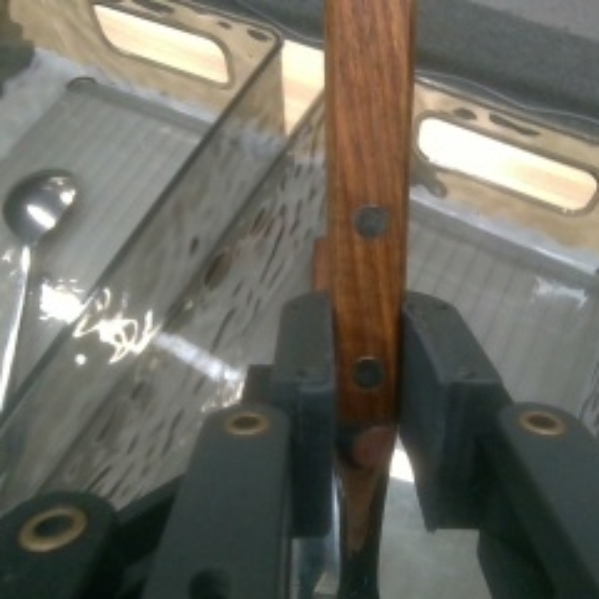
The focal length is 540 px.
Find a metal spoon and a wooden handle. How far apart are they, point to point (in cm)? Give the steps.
Metal spoon: at (43, 195), depth ≈ 29.2 cm
Wooden handle: at (370, 28), depth ≈ 7.5 cm
Gap across the image ≈ 15.6 cm
Depth gap = 29.2 - 7.5 = 21.7 cm
Total distance = √(gap across the image² + depth gap²) = √(15.6² + 21.7²) = 26.7 cm
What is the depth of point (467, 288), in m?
0.267
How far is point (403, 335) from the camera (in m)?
0.087
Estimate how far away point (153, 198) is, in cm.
29.2
